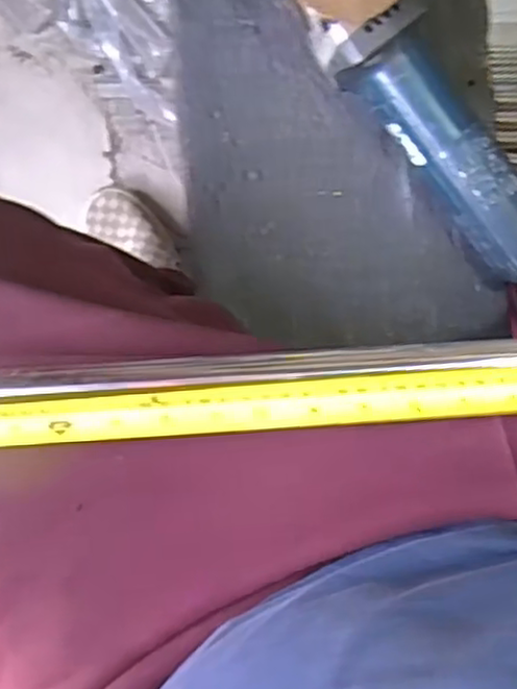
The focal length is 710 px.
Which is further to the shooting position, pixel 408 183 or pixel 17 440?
pixel 408 183

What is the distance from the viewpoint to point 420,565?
318 millimetres

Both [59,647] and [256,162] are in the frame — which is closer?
[59,647]

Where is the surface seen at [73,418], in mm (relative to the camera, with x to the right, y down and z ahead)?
(-93, 38, 369)

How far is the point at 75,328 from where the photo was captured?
0.415 m

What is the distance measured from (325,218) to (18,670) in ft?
1.219

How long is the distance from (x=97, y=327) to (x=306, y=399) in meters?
0.137

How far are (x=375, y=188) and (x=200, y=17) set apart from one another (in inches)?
7.07

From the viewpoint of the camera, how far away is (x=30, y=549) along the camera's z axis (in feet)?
1.242

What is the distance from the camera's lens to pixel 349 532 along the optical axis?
14.24 inches

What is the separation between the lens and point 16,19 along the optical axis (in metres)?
0.932

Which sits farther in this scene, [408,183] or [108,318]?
[408,183]

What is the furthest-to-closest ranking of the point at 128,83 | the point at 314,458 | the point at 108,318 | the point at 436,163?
1. the point at 128,83
2. the point at 436,163
3. the point at 108,318
4. the point at 314,458

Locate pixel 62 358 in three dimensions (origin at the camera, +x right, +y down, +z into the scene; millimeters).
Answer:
(-105, 8, 395)

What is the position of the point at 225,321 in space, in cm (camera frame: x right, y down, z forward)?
(-2.3, -1.6, 51.5)

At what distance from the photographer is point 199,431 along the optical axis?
1.200ft

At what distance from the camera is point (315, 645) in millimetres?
284

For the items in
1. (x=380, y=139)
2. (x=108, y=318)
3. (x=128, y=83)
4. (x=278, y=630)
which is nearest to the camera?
(x=278, y=630)

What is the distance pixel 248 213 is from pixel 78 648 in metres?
0.331

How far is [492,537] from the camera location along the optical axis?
34.2cm

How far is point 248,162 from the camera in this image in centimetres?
55.9

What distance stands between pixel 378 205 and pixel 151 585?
33.7 cm

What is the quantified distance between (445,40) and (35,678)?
20.72 inches
